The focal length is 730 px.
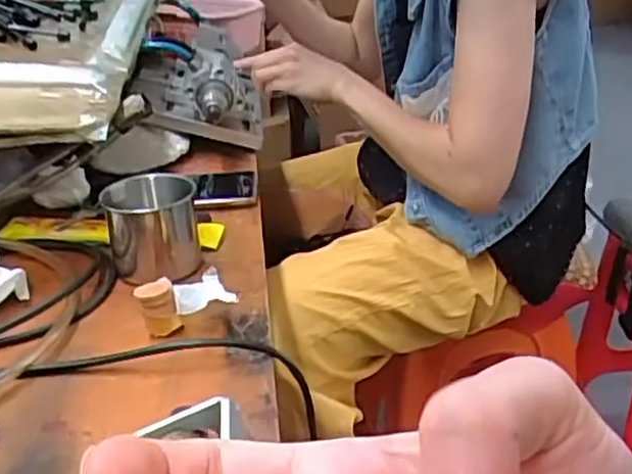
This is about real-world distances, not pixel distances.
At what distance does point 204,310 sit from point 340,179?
0.696 meters

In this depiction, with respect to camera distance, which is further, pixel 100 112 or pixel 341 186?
pixel 341 186

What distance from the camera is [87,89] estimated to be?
2.121ft

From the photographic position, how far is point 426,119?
0.862m

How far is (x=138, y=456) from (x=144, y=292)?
1.237 ft

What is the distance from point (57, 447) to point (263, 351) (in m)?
0.138

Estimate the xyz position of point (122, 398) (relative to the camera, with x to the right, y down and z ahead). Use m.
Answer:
(-0.122, 0.102, 0.468)

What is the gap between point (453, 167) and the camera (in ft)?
2.480

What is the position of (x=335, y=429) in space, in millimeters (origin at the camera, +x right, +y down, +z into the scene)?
(20, 198, 753)

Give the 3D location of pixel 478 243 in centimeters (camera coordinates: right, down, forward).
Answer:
(19.0, 0.8, 84.9)

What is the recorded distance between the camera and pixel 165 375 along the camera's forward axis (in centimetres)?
48.6

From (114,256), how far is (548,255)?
55.0 cm

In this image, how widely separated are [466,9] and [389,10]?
25.3 centimetres

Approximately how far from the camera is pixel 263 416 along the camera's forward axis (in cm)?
44.1

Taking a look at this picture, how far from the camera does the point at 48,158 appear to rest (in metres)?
0.723

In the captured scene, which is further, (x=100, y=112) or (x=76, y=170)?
(x=76, y=170)

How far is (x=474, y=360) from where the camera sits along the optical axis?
1019 millimetres

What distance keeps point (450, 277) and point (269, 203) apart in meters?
0.451

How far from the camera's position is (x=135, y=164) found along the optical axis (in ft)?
2.728

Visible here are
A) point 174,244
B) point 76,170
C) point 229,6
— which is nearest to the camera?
point 174,244

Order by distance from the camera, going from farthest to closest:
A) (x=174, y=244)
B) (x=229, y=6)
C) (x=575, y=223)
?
1. (x=229, y=6)
2. (x=575, y=223)
3. (x=174, y=244)

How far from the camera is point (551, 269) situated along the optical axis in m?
0.947
